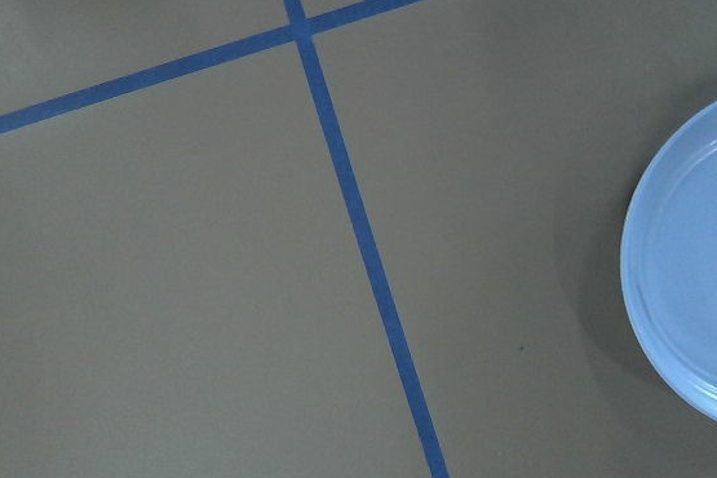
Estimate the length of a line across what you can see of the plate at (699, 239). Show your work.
Actual span: about 16.7 cm
Edges: (699, 113), (699, 410)
Apparent span = 410 - 113 = 297 px
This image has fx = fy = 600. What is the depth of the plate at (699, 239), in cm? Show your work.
Distance from the camera = focal length * actual span / apparent span = 600 * 16.7 / 297 = 33.7 cm
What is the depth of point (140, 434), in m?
0.35
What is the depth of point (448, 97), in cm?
34.7
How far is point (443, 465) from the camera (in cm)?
35.4
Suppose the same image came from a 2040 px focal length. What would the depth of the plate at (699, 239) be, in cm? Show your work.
Distance from the camera = focal length * actual span / apparent span = 2040 * 16.7 / 297 = 114.7 cm
